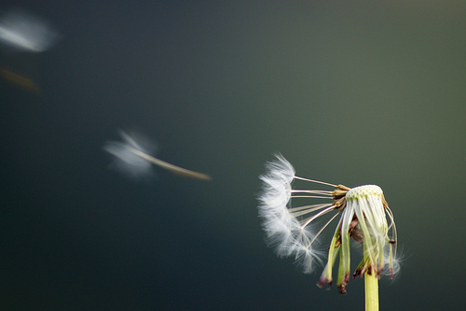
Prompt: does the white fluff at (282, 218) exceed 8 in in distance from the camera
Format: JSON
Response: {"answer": false}

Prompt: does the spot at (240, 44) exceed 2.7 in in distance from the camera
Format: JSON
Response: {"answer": true}

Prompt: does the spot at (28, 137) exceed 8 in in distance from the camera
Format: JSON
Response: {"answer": false}

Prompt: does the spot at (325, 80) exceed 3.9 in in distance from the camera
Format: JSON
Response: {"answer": true}

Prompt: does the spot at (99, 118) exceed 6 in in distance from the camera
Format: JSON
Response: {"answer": false}

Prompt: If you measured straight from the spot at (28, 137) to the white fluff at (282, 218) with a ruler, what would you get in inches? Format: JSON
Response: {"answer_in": 2.3}

